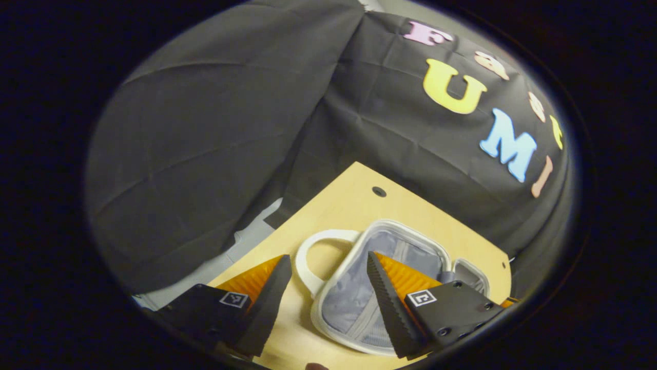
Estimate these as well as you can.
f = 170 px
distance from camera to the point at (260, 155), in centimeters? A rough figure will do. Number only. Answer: 82
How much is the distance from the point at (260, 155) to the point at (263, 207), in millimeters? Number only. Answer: 544
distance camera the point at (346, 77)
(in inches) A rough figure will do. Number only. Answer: 32
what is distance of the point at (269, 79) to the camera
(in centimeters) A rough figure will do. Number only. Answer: 54
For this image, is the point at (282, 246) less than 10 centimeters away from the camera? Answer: no
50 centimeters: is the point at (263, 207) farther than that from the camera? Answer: yes
